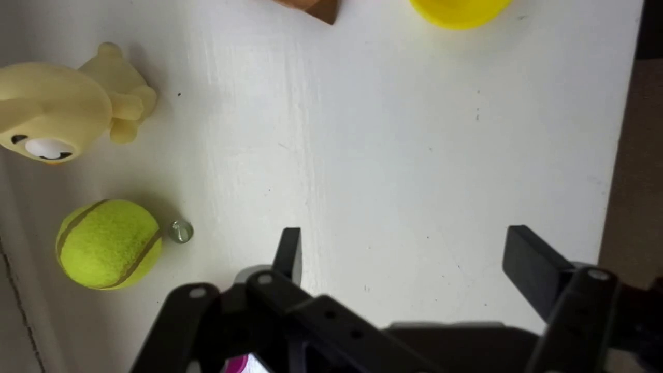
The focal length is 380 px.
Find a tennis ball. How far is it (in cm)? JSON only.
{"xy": [109, 237], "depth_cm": 24.3}
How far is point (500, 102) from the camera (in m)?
0.229
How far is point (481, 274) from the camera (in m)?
0.265
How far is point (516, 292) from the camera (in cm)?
26.4
